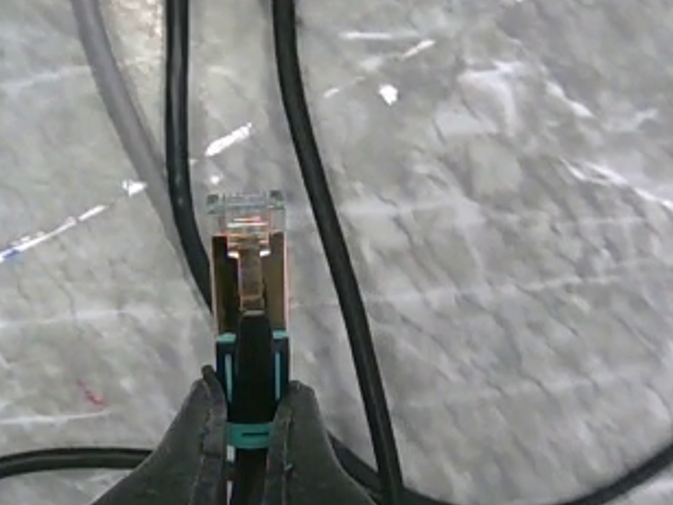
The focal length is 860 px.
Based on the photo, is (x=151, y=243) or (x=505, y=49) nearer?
(x=151, y=243)

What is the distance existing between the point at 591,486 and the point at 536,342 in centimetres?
5.5

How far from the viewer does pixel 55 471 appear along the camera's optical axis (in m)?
0.25

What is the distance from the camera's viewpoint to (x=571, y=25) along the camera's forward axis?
11.36 inches

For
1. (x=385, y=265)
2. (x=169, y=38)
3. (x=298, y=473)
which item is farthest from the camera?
(x=385, y=265)

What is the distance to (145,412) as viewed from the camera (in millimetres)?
258

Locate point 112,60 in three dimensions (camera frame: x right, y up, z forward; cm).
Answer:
(-6.6, 5.6, 25.0)

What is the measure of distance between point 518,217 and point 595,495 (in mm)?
98

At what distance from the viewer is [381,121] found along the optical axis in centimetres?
27.4

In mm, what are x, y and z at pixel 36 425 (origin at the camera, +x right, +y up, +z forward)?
(-90, -52, 250)

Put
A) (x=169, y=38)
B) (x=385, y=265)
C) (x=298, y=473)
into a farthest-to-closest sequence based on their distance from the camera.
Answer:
(x=385, y=265)
(x=169, y=38)
(x=298, y=473)

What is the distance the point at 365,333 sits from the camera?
0.827ft

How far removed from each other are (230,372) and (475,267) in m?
0.16

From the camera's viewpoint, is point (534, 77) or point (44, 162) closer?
point (44, 162)

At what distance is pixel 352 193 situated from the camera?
0.893ft

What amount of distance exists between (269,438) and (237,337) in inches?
0.95

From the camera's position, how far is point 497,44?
11.12 inches

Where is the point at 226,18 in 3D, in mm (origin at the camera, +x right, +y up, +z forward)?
(-33, 70, 261)

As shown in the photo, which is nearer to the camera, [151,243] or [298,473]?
[298,473]

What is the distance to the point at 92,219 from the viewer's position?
253mm

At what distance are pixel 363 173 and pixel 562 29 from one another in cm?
8.2

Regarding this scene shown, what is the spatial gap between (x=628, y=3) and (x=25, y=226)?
0.678 feet

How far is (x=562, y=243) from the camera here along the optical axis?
291 millimetres
